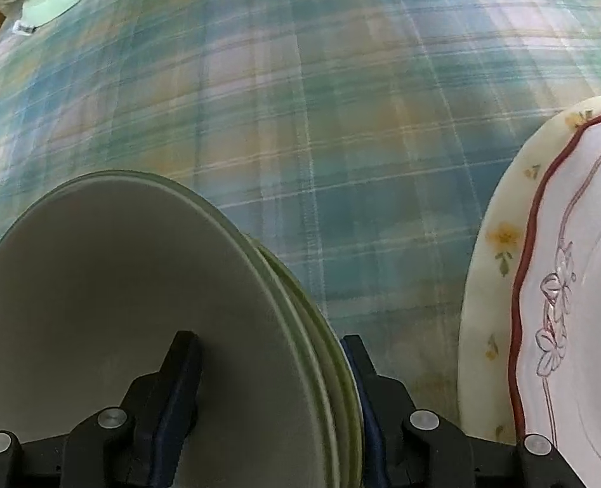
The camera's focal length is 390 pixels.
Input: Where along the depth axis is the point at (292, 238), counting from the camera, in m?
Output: ~0.177m
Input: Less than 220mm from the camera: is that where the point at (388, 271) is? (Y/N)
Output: Y
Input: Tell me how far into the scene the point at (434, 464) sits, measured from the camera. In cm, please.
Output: ~6.4cm
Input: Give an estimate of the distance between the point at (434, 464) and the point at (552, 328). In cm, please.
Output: ~6.3cm
